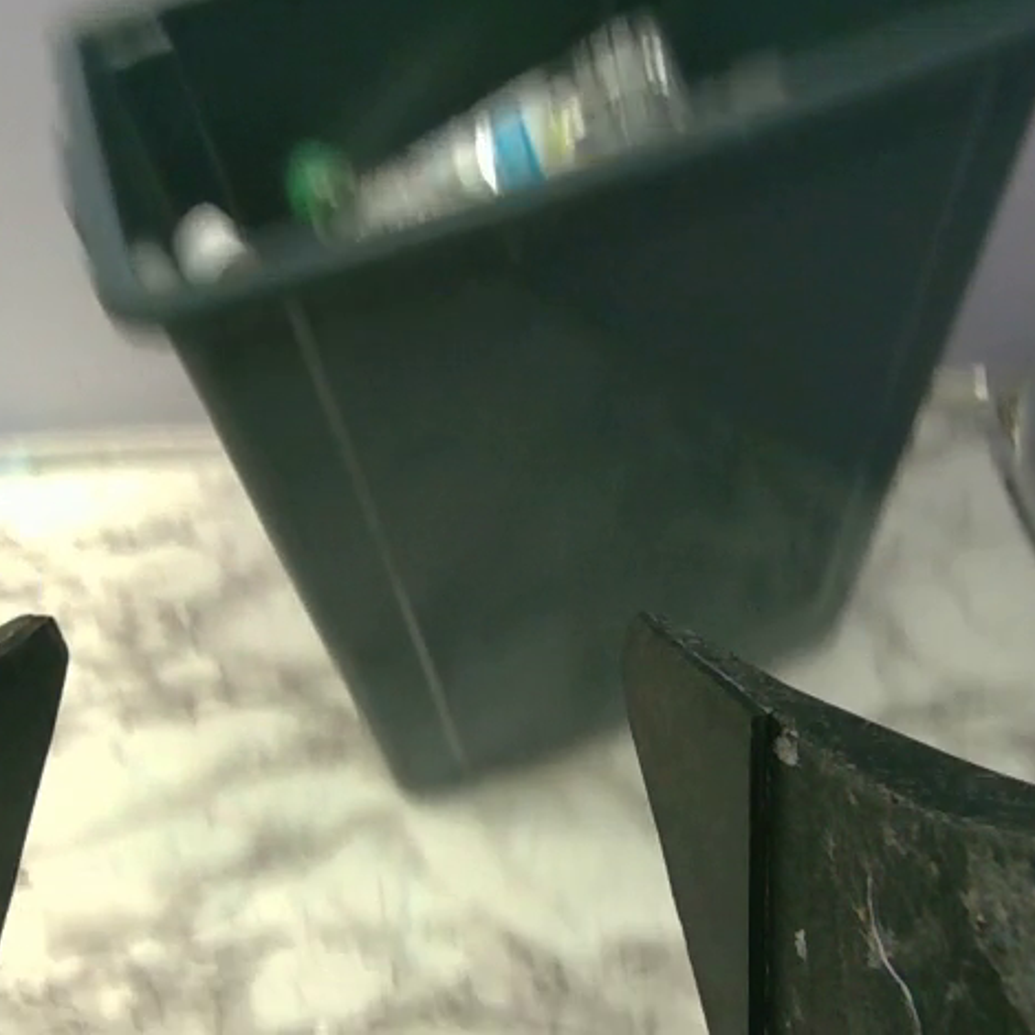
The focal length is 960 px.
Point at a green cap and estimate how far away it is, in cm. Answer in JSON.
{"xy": [322, 177], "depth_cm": 43.6}
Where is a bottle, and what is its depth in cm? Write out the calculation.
Position in the image: (589, 109)
Endpoints: (293, 208), (672, 66)
Apparent span = sqrt((672 - 293)^2 + (208 - 66)^2) = 405 px
Real span: about 18.5 cm
Distance = focal length * real span / apparent span = 960 * 18.5 / 405 = 43.9 cm
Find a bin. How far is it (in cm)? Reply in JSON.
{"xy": [562, 397], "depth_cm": 31.1}
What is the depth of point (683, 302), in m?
0.297
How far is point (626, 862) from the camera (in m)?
0.464
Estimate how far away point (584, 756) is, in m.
0.508
